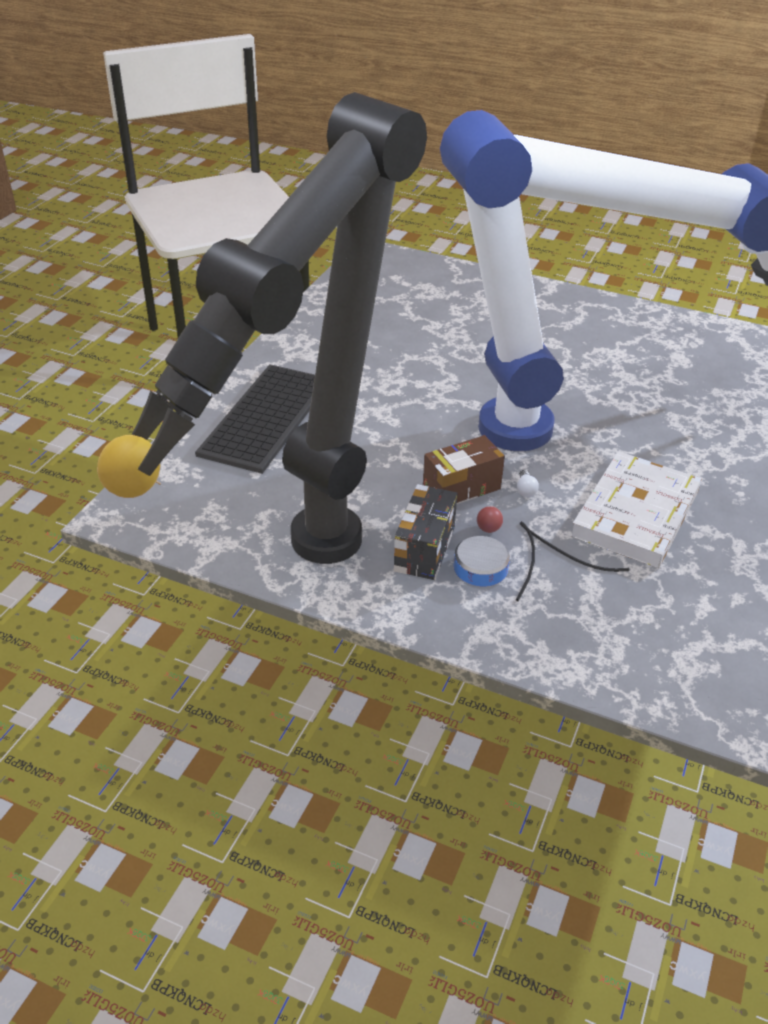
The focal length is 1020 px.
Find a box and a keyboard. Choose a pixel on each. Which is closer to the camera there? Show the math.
Box: pixel (425, 532), depth ≈ 153.7 cm
Keyboard: pixel (261, 420), depth ≈ 184.8 cm
Comparison: 153.7 < 184.8
Answer: box
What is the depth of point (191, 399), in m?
1.165
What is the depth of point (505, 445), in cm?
180.9
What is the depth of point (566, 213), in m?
3.988
